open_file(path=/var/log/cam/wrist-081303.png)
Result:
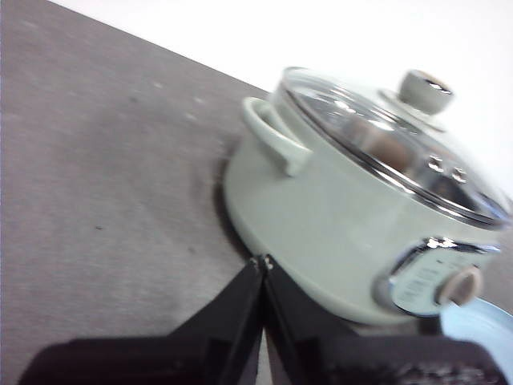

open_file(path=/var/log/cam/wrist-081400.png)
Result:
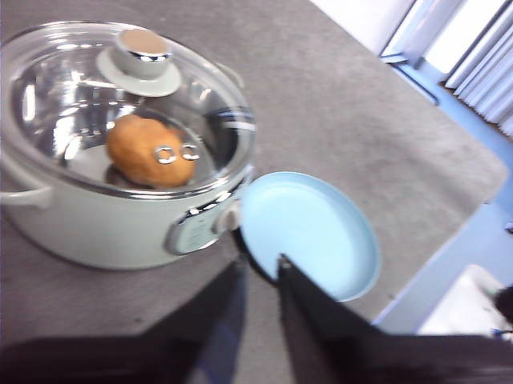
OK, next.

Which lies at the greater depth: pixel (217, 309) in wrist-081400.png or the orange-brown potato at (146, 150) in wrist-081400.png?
The orange-brown potato at (146, 150) in wrist-081400.png
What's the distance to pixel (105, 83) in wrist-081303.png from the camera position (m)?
0.472 meters
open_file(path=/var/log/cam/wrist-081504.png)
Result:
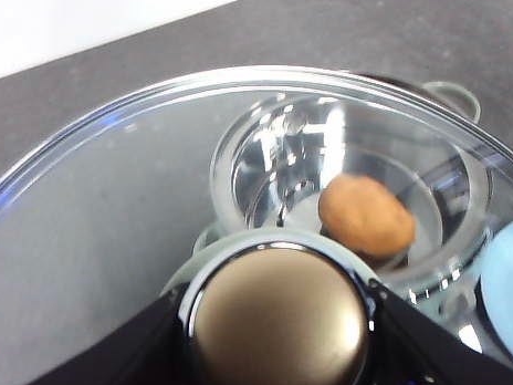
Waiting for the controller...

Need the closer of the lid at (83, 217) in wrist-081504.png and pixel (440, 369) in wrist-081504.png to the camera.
Pixel (440, 369) in wrist-081504.png
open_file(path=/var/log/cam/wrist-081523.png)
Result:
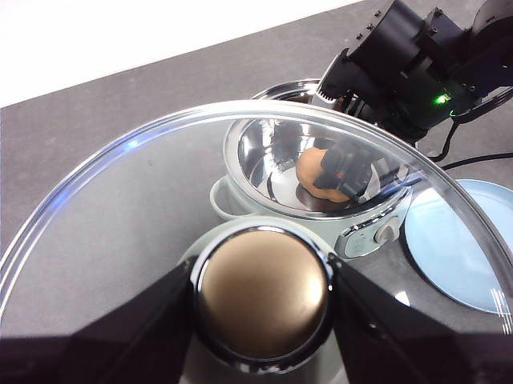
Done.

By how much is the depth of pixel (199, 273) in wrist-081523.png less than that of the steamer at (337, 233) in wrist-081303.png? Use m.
0.149 meters
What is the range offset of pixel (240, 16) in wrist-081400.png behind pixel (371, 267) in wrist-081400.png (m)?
0.376 meters
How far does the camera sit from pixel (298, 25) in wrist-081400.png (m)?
0.954 meters
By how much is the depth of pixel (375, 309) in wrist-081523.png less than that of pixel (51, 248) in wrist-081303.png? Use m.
0.158 meters
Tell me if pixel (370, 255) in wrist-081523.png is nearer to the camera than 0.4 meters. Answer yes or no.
No
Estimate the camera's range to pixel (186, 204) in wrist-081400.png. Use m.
0.303 meters
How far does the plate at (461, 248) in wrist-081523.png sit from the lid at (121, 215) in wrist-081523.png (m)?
0.498 meters
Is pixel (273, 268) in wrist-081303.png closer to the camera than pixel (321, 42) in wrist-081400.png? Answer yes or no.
Yes
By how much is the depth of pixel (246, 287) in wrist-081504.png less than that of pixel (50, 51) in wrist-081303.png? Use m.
0.367 meters
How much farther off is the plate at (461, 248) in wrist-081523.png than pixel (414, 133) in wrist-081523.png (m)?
0.154 meters
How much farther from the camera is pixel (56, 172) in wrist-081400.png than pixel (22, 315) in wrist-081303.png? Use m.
0.060 meters
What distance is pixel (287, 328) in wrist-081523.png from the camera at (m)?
0.100 meters
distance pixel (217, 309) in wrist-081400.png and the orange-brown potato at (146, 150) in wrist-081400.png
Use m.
0.294 meters
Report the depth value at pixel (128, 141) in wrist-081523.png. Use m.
0.165 meters
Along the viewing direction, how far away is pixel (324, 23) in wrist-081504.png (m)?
0.765 meters
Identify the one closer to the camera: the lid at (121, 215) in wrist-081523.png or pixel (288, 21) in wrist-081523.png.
The lid at (121, 215) in wrist-081523.png
